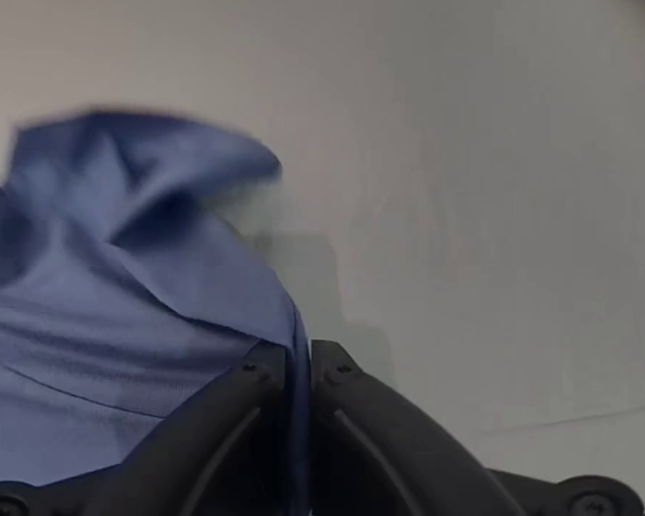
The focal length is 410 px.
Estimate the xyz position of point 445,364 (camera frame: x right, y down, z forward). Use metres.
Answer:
(0.062, 0.056, 0.203)

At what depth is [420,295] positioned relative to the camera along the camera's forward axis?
0.214 m

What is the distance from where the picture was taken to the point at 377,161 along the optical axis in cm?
23.9

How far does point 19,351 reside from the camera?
15.3 centimetres

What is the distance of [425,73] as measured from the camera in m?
0.274

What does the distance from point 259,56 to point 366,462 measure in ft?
0.840

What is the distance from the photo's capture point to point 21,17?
0.233 metres

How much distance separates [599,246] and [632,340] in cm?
7.0

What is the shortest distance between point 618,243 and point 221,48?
31.6 centimetres

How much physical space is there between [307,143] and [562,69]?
0.266 m

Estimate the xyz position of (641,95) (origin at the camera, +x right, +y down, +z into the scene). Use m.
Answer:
(0.348, -0.152, 0.334)

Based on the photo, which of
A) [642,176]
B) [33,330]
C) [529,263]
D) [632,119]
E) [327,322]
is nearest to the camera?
[33,330]

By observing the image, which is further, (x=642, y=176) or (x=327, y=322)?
(x=642, y=176)

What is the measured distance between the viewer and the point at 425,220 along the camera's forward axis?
23.0cm

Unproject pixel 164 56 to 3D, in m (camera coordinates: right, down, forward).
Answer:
(-0.107, -0.133, 0.240)

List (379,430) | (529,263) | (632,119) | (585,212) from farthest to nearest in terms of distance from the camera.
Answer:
(632,119) > (585,212) > (529,263) > (379,430)

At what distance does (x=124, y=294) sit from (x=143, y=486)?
0.119m

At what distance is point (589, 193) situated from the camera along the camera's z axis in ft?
0.864

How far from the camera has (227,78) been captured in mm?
241

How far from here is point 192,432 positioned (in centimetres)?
7.5

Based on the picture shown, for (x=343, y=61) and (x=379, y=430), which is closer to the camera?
(x=379, y=430)

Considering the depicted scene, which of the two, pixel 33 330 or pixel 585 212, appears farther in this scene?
pixel 585 212

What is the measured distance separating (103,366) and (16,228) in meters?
0.082
